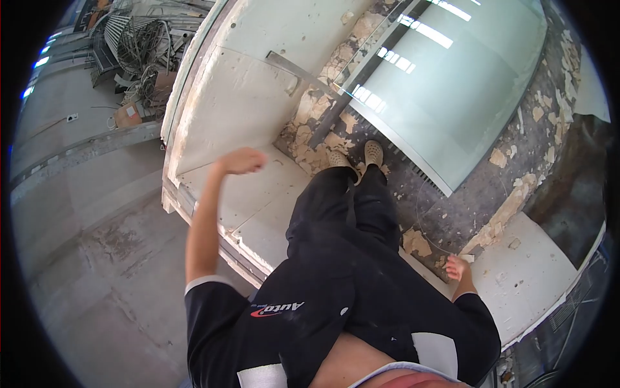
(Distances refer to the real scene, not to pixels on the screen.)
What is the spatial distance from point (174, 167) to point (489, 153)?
6.285 ft

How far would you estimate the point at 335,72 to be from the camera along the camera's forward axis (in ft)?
3.922

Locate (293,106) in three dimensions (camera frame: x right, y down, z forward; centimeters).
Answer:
(-15.8, -57.7, 130.6)

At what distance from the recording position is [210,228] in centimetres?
35.4

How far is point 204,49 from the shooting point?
1.563 ft

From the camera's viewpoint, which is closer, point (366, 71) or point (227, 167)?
point (227, 167)

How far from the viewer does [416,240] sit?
1.387m

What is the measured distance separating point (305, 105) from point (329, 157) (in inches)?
16.38

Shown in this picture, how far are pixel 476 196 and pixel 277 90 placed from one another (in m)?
1.572

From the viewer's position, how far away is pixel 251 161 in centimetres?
45.9

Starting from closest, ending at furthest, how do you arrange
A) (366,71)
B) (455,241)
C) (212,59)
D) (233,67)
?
(212,59) < (233,67) < (366,71) < (455,241)

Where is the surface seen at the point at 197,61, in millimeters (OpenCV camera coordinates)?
(-419, -449, 500)

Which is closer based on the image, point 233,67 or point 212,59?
point 212,59

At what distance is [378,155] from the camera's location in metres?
1.260

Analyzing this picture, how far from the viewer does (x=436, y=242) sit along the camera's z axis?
137.5 cm

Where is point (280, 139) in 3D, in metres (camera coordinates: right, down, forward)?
(-0.265, -0.376, 1.462)

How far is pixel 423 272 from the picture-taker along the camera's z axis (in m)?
1.322

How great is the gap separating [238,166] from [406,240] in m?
1.405

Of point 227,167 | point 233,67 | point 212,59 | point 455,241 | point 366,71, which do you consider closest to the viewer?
point 227,167

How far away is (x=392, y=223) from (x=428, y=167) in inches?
26.34

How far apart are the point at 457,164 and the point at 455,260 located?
126.1 centimetres

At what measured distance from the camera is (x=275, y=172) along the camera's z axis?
1208 mm
